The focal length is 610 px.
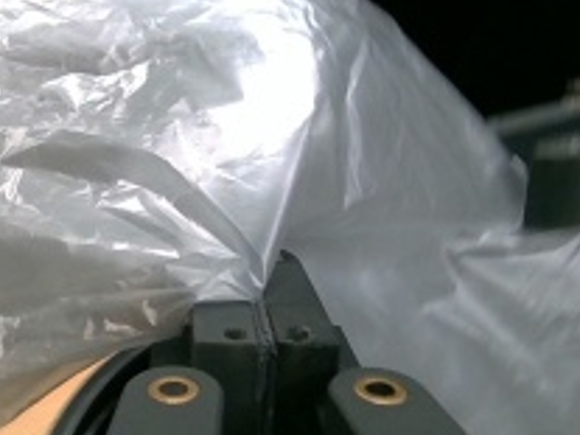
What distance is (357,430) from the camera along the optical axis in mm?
66

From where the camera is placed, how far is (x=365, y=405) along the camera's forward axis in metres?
0.070

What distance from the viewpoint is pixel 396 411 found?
0.225 feet

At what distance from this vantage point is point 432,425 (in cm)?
6.6

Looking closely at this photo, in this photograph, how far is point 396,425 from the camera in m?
0.066

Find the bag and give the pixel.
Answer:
[124, 183]

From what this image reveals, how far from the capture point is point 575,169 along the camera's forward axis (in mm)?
162

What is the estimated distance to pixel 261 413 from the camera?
0.272ft

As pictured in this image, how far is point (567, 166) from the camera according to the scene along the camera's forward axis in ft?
0.536
